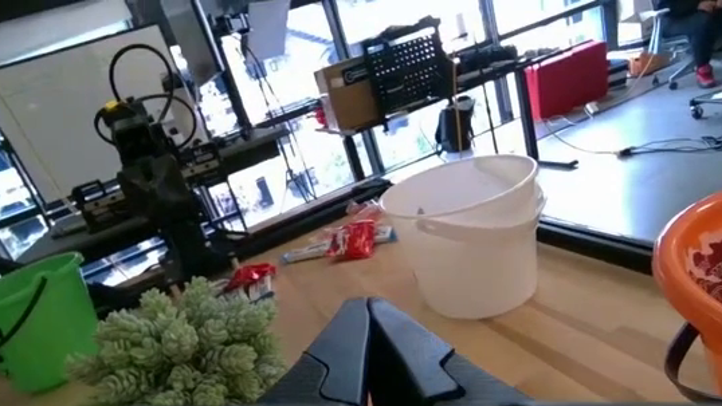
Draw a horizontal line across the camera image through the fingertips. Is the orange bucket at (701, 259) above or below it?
above
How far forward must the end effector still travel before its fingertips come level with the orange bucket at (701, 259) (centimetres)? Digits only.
8.6
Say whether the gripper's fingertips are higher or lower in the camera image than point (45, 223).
lower
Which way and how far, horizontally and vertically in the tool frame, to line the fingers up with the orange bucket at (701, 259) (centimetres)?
15.9 right, 2.1 down
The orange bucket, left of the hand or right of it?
right
